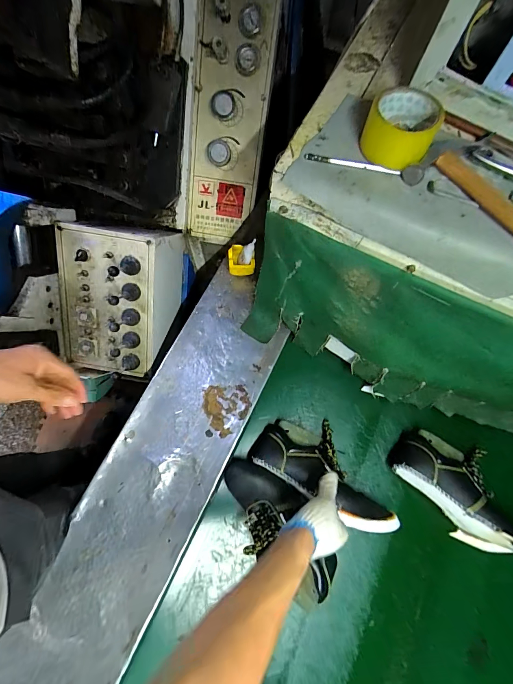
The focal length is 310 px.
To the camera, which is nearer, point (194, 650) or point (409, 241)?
point (194, 650)

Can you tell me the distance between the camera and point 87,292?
28.44 inches

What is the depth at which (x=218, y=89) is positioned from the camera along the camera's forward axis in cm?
75.9

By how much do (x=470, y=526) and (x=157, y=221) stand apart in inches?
38.93

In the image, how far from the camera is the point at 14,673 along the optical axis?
529 millimetres

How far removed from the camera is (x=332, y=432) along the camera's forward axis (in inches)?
27.77

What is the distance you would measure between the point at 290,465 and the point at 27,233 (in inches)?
30.27

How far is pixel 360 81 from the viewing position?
489 mm

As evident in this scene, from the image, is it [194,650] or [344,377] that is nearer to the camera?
[194,650]

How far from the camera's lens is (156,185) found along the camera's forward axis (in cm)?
80.7

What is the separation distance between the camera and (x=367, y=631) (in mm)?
591

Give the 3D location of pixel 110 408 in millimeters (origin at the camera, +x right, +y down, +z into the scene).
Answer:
(-622, 284, 1334)

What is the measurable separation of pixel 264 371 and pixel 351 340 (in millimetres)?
194

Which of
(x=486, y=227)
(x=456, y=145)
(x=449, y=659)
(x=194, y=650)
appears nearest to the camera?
(x=194, y=650)

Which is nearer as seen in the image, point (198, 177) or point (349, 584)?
point (349, 584)

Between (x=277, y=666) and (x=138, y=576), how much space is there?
0.30 metres

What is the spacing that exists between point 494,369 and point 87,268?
827 millimetres

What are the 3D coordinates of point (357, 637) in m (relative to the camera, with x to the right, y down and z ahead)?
(0.189, 0.549, 0.583)

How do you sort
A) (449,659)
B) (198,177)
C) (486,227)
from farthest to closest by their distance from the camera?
1. (198,177)
2. (449,659)
3. (486,227)

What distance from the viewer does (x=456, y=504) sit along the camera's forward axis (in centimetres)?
58.4

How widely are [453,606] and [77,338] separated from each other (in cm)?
98.9

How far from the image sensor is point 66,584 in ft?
1.85

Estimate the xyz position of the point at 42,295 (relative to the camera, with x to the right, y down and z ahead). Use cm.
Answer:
(-48.6, -10.6, 71.4)
